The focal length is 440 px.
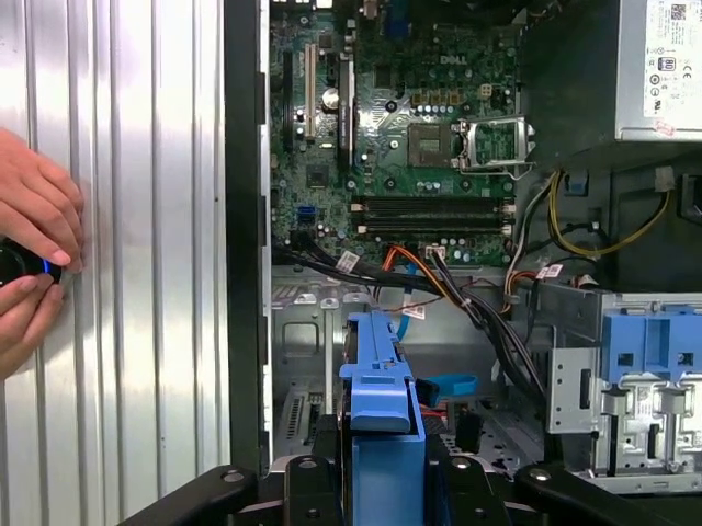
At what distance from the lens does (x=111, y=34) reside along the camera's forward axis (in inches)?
16.68

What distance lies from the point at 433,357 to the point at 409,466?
0.346 m

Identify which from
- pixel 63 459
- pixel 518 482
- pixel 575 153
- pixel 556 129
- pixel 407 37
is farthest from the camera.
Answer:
pixel 63 459

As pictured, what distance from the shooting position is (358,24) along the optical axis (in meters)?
0.410

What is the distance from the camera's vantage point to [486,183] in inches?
17.02

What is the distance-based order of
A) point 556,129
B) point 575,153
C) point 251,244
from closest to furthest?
point 251,244, point 575,153, point 556,129

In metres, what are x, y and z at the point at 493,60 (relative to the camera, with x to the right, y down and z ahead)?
(0.142, -0.203, 0.424)

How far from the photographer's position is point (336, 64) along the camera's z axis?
16.18 inches

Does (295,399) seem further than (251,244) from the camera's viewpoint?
Yes

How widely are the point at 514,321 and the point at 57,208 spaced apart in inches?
17.07

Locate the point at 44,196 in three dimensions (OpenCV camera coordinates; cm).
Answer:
(-27.7, -6.5, 39.3)

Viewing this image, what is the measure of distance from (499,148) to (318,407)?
0.308m

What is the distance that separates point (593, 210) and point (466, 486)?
43.0 centimetres

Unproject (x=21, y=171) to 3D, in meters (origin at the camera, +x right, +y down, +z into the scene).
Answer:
(-0.296, -0.087, 0.389)

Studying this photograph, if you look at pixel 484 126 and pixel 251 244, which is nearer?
pixel 251 244

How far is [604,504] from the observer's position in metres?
0.097

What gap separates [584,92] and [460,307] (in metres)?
0.195

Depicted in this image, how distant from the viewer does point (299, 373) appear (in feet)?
1.466

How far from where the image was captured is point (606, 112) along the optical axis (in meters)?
0.301

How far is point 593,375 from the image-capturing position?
0.299 m

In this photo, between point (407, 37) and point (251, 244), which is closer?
point (251, 244)

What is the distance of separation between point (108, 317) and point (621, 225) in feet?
1.730

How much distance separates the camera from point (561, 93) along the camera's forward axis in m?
0.360
